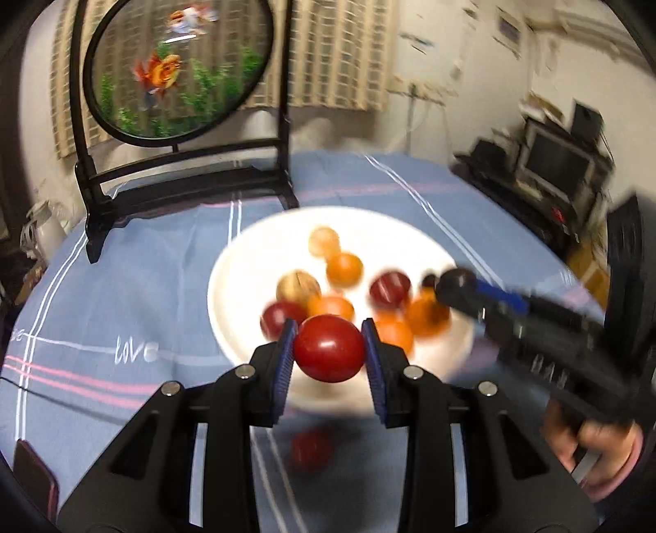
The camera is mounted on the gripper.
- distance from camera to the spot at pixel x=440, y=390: 6.4 centimetres
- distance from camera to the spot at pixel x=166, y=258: 26.6 centimetres
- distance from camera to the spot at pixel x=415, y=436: 4.9 centimetres
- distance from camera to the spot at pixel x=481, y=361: 19.5 centimetres
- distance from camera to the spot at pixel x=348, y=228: 31.8 centimetres
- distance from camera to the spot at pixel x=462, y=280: 14.8 centimetres
